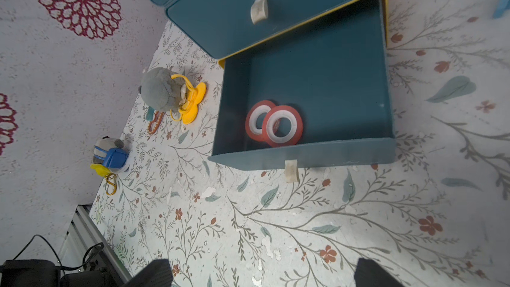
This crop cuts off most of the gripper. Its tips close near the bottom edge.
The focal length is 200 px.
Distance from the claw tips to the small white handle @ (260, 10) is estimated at 181 millimetres.
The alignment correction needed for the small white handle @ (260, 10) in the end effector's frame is 4 millimetres left and 115 millimetres up.
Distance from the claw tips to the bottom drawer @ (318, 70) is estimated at 241 millimetres.
